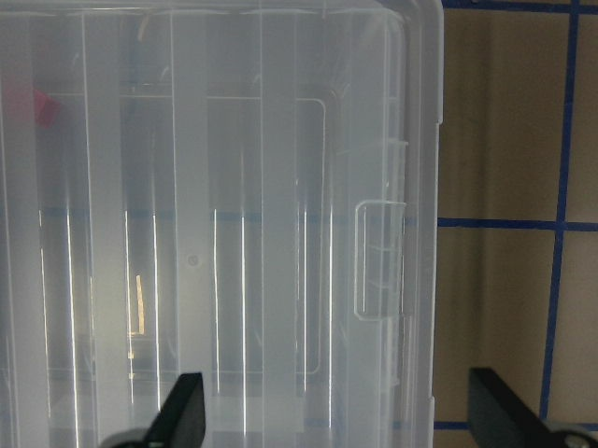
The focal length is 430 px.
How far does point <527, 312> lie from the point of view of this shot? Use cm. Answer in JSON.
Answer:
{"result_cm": 49.4}
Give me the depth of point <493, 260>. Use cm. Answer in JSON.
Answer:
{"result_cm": 48.8}
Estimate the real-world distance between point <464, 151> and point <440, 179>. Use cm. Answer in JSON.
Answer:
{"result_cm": 4.1}
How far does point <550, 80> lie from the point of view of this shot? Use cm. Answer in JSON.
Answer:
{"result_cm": 47.0}
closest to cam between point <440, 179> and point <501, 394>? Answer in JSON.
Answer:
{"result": "point <501, 394>"}
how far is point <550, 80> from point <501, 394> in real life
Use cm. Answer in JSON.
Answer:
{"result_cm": 45.6}
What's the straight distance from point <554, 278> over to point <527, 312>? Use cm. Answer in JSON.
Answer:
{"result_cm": 4.9}
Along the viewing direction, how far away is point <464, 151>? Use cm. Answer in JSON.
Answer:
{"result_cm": 47.5}
